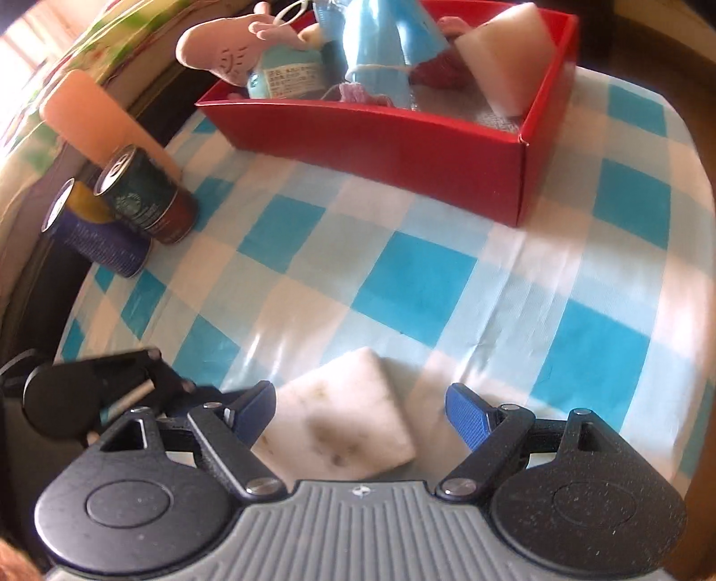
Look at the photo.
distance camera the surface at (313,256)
That's 21.5 centimetres.
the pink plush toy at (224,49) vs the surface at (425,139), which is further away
It would be the pink plush toy at (224,49).
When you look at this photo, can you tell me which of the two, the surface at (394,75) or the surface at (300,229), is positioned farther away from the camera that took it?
The more distant is the surface at (300,229).
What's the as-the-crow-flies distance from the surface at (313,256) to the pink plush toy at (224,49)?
Roughly 19.1 centimetres in a straight line.
